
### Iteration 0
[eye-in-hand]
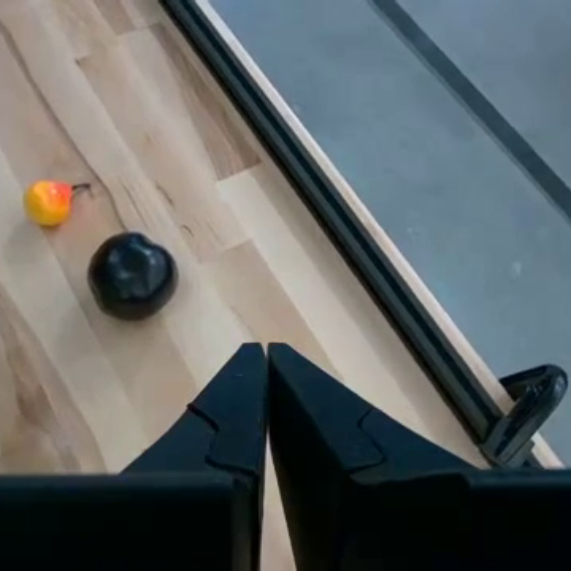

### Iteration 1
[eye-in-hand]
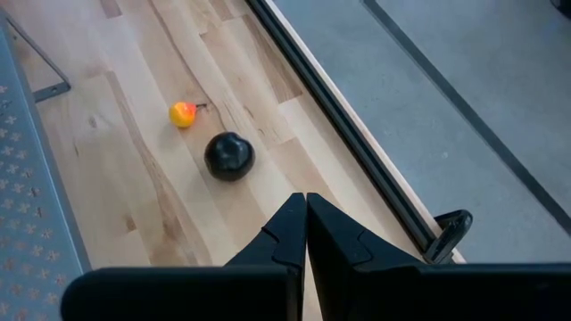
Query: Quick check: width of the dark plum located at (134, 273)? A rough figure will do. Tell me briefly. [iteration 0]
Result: Around 0.06 meters, I'd say.
